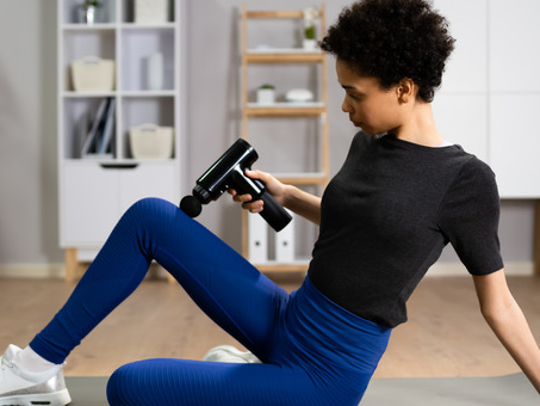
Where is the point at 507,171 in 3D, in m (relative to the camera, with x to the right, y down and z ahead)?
(1.22, -0.16, 4.25)

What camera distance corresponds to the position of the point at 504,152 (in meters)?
4.25

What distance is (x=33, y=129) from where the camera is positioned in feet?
15.0

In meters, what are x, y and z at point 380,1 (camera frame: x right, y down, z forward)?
(0.20, -0.36, 1.49)

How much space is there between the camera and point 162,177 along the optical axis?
4286 millimetres

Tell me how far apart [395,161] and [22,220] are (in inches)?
134

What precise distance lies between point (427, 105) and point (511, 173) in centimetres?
281

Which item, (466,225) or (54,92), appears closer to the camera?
(466,225)

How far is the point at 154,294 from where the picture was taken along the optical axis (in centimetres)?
396

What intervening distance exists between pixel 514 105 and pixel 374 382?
2468mm

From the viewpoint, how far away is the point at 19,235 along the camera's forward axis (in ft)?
15.0

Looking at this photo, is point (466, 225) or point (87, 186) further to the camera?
point (87, 186)

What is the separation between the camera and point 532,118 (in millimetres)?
4250

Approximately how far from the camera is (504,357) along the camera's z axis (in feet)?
8.48

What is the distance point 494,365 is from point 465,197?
1.09 meters

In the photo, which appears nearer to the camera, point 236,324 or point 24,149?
point 236,324

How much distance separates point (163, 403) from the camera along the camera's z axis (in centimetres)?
164

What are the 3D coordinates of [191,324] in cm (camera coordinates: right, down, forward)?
(-30, 46, 314)

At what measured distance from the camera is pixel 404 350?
2682mm

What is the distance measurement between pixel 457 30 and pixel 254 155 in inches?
110

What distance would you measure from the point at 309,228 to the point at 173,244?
2992 mm
